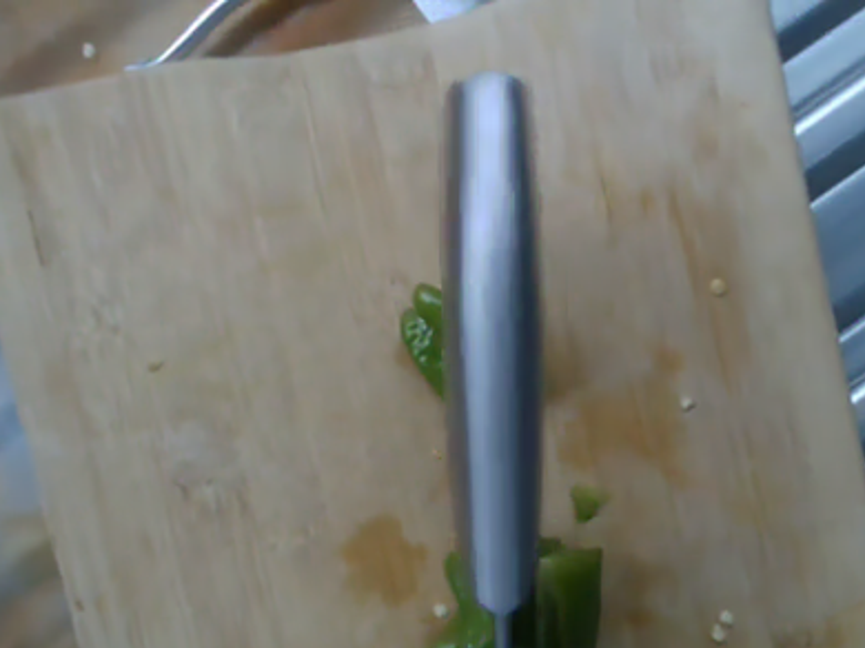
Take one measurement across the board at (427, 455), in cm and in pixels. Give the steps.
Real size ≈ 23.3 cm
Edges: (53, 535), (840, 367)
Size in pixels = √((840 − 53)² + (535 − 367)²) = 805 px
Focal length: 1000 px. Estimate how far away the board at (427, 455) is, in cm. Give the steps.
Depth = focal length × real size ÷ size in pixels = 1000 × 23.3 ÷ 805 = 28.9 cm
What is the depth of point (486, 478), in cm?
15.0
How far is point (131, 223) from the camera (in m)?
0.29
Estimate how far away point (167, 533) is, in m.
0.29
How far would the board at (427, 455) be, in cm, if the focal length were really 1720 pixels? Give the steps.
Depth = focal length × real size ÷ size in pixels = 1720 × 23.3 ÷ 805 = 49.8 cm
